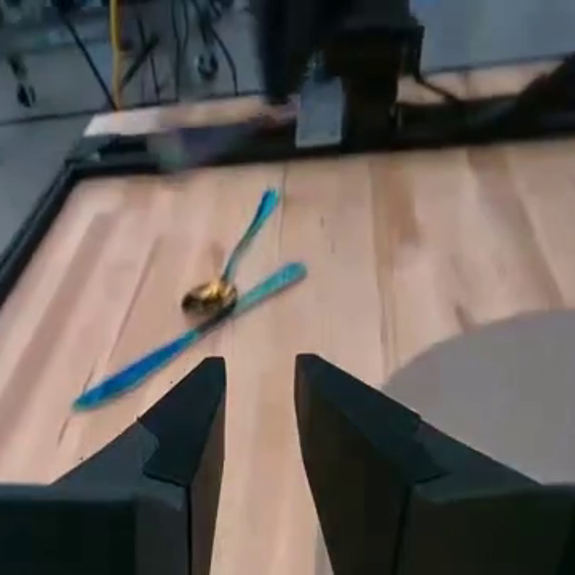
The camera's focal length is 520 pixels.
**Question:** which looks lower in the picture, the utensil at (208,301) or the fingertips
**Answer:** the fingertips

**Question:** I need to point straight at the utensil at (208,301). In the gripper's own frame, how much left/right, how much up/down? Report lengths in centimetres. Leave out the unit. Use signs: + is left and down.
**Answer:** (+1.7, +10.7)

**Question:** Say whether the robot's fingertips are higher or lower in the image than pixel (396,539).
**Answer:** higher

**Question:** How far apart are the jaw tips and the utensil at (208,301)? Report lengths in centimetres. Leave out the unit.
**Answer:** 34.5

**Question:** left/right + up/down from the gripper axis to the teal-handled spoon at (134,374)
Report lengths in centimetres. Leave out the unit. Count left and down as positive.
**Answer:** (+7.6, +15.1)

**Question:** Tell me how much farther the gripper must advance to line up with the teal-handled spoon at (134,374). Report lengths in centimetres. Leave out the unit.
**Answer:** 27.7

